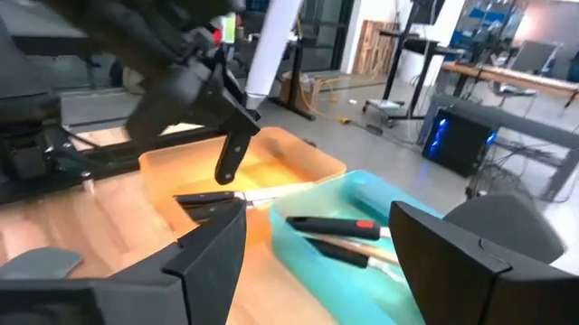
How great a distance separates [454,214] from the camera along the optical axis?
36.2 centimetres

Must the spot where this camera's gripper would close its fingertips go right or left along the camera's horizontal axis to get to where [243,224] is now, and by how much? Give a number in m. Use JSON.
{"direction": "left", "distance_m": 0.029}

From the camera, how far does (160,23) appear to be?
0.21m

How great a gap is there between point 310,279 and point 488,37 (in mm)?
4116

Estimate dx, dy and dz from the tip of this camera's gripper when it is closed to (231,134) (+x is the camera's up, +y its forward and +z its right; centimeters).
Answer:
(4.6, 16.3, -7.2)

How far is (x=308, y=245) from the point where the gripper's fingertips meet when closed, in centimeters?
20.7

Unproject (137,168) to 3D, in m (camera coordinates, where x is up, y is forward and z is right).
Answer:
(-0.008, 0.494, -0.269)

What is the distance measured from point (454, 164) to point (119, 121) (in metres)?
3.08

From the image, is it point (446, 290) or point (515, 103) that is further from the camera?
point (515, 103)

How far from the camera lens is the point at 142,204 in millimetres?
419

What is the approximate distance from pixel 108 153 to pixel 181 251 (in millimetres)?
520

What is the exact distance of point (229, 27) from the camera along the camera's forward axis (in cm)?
221.4

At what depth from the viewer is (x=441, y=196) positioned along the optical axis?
2.27 m

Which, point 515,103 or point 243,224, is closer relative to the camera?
point 243,224

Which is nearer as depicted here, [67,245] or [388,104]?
[67,245]

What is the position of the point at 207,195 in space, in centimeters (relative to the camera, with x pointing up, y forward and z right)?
(-4.7, 43.4, -13.2)

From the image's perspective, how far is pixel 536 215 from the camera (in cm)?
29.5

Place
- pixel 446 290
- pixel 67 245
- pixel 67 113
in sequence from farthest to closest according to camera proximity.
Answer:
pixel 67 113 > pixel 67 245 > pixel 446 290

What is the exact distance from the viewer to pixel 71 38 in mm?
770

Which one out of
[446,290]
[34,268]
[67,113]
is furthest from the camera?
[67,113]

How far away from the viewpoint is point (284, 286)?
332mm

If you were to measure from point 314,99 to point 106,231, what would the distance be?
11.425 feet

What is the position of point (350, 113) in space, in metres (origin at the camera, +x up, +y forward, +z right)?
(0.638, 3.701, 0.675)

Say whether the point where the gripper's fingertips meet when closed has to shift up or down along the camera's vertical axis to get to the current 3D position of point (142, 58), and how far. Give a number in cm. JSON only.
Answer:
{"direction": "up", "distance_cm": 9.7}

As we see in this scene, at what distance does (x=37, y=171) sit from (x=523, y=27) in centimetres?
445.6

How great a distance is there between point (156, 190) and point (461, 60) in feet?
11.16

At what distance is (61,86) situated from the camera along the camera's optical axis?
3.04 metres
